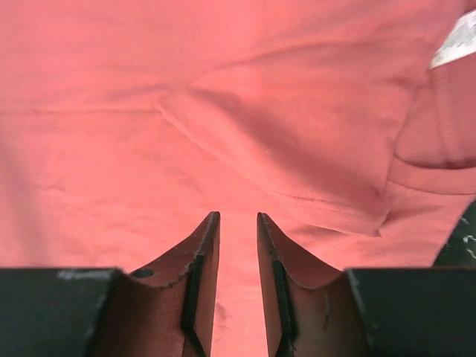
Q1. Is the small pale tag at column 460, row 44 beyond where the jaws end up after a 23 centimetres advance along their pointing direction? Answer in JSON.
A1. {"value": false}

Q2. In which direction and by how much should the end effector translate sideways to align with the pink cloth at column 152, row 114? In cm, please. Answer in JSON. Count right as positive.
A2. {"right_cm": -8.6}

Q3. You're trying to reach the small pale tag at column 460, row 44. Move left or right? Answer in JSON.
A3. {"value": "right"}

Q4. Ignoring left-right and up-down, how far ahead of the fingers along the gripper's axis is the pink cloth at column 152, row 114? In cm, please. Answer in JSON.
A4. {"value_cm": 15.7}

